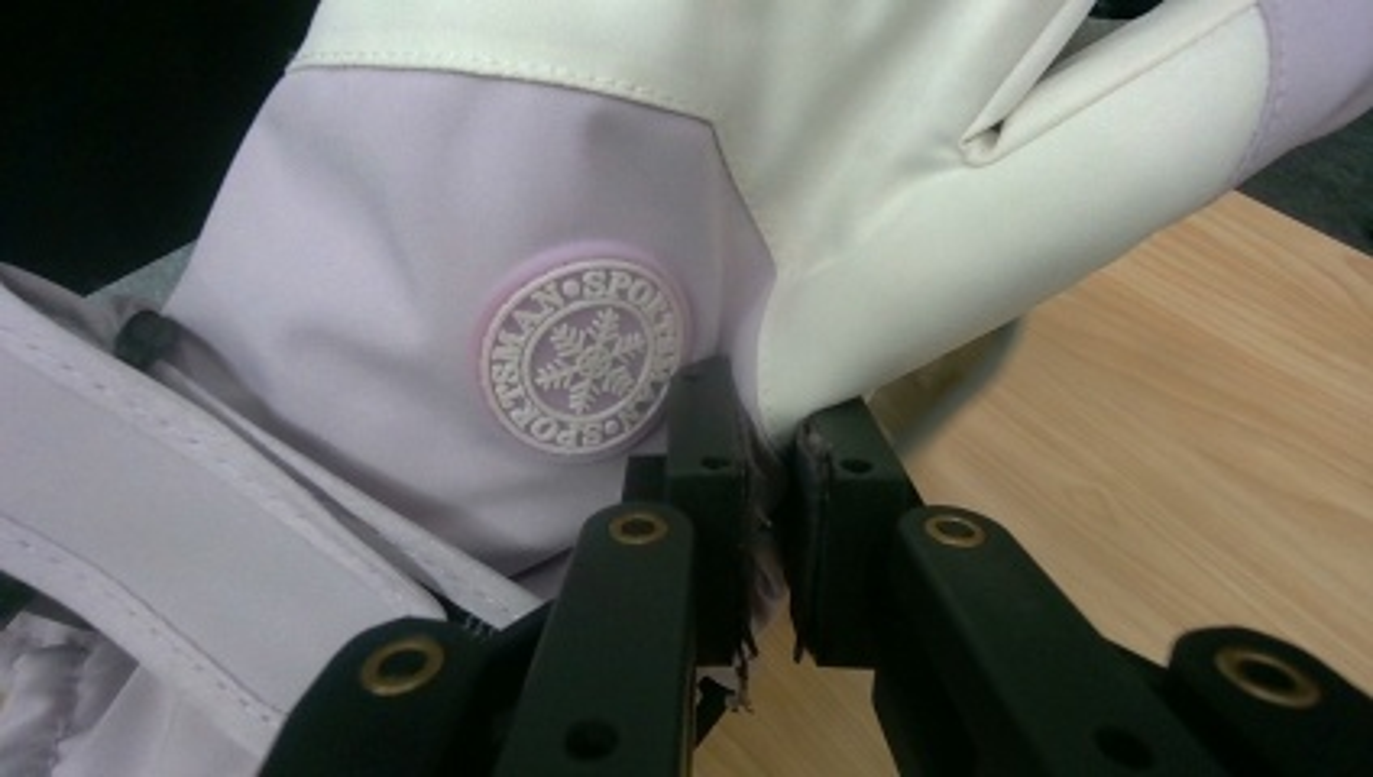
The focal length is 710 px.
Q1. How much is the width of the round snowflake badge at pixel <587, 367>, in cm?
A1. Approximately 2.6 cm.

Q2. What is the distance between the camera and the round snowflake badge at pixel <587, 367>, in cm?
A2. Estimated at 8.9 cm.

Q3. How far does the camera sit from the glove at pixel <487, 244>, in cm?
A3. 7.9 cm.

